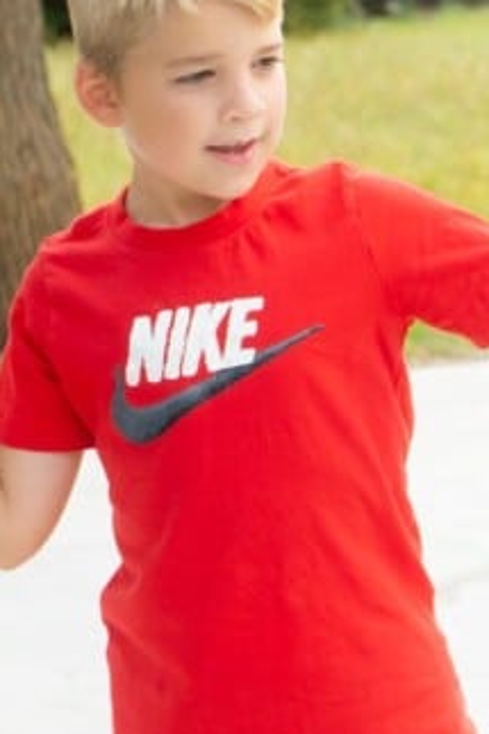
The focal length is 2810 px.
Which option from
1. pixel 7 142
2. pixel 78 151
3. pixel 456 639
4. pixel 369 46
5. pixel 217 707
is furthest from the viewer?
pixel 369 46

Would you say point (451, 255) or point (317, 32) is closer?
point (451, 255)

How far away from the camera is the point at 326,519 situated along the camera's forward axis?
8.56ft

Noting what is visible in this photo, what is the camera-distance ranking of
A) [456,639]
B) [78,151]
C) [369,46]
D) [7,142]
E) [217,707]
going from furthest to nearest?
[369,46] > [78,151] > [7,142] > [456,639] > [217,707]

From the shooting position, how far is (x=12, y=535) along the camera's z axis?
9.27 feet

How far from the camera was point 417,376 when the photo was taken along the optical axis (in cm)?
884

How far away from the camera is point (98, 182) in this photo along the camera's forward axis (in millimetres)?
11494

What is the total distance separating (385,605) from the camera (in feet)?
8.61

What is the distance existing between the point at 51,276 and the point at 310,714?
51 cm

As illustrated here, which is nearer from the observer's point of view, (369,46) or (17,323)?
(17,323)

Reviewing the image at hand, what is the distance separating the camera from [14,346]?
9.12 ft

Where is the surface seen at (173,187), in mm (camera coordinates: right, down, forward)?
(-67, -172, 2685)

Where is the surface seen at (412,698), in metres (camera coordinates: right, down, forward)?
(0.16, 0.31, 2.62)

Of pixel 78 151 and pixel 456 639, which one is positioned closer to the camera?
pixel 456 639

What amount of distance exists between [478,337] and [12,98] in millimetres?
6535

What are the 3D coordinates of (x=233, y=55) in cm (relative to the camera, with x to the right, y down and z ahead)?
(-1, -29, 260)

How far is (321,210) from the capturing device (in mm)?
2694

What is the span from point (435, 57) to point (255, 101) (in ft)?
41.0

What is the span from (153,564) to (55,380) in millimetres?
236

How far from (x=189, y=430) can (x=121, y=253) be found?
20 centimetres

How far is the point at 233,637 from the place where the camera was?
2596 mm

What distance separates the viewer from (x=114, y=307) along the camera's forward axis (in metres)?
2.69

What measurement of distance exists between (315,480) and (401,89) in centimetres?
1108
